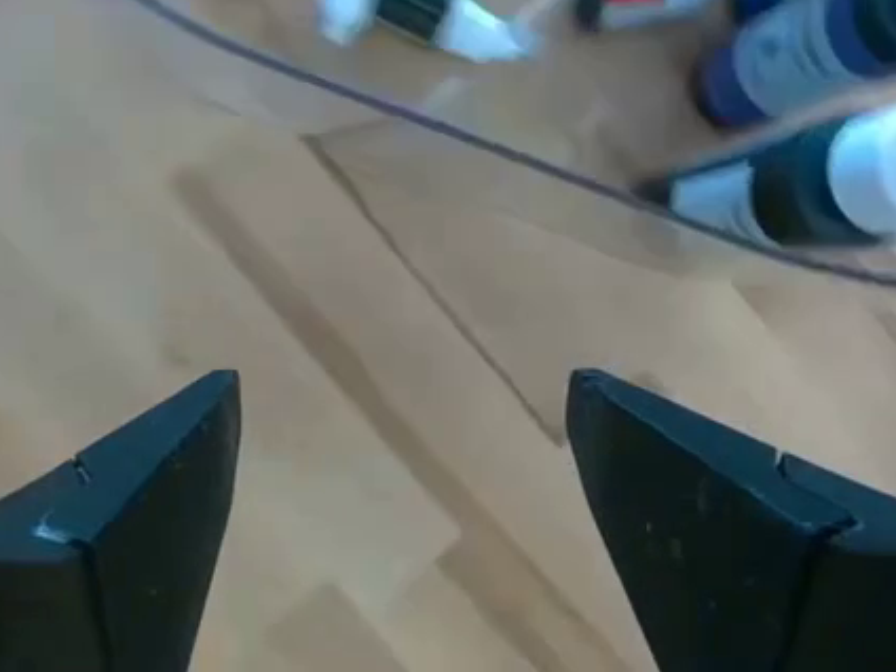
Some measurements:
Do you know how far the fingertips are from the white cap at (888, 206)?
About 5 inches straight-line.
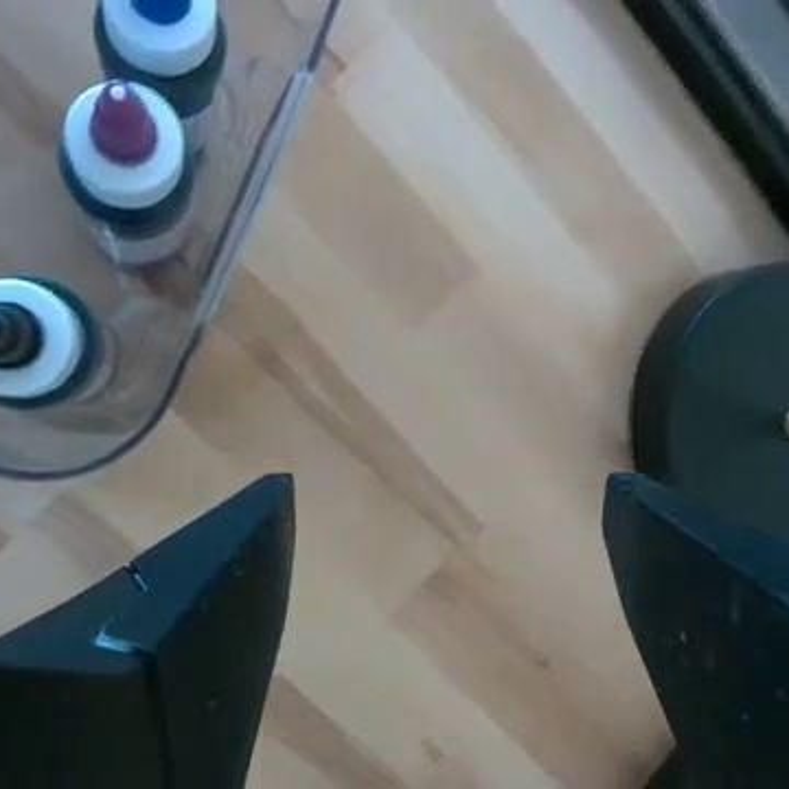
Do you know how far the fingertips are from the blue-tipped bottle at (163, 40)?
About 6 inches straight-line.
